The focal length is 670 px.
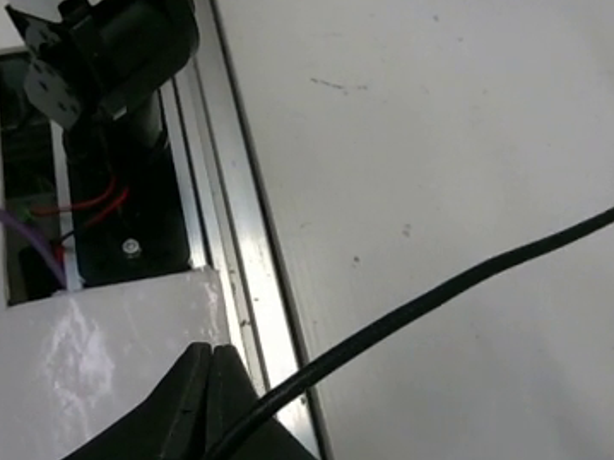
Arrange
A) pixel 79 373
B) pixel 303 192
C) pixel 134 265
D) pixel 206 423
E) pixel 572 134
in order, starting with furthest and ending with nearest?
pixel 572 134 → pixel 303 192 → pixel 134 265 → pixel 79 373 → pixel 206 423

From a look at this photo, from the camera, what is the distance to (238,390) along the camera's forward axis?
0.110 metres

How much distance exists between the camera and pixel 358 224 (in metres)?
0.441

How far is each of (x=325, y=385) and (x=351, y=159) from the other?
15.9cm

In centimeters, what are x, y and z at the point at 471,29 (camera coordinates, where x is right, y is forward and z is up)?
(12.3, 53.3, 15.1)

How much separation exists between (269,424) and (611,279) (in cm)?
39.7

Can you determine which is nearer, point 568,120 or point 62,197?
point 62,197

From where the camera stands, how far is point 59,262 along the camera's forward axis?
403mm

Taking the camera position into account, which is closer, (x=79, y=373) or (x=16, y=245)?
(x=79, y=373)

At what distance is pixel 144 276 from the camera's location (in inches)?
15.88

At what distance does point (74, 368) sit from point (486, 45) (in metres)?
0.378

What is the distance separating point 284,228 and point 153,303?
9.8 centimetres

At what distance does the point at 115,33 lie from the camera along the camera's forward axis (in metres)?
0.320

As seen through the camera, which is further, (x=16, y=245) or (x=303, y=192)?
(x=303, y=192)

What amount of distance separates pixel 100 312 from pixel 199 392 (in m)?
0.299

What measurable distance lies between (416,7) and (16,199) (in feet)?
1.090

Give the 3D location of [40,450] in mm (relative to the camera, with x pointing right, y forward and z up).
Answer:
(-145, 346, -120)

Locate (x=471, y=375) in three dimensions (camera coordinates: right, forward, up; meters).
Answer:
(0.095, 0.399, -0.085)

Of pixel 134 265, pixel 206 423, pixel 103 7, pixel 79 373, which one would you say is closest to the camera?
pixel 206 423

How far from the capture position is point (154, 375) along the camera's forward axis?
14.63 inches

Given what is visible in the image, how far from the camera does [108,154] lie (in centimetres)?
41.5

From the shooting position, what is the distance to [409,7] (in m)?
0.539

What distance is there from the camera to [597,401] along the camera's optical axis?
0.399 meters
